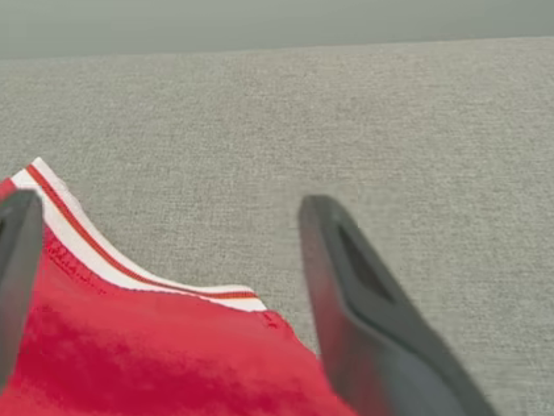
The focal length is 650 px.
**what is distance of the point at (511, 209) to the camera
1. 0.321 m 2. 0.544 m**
1

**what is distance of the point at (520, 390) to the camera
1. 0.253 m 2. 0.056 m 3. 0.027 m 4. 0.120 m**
1

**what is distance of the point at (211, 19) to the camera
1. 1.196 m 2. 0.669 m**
2

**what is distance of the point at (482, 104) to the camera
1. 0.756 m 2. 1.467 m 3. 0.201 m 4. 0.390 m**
4

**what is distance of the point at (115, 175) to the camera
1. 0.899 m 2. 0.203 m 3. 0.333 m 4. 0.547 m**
3

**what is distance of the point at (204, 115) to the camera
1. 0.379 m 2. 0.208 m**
1

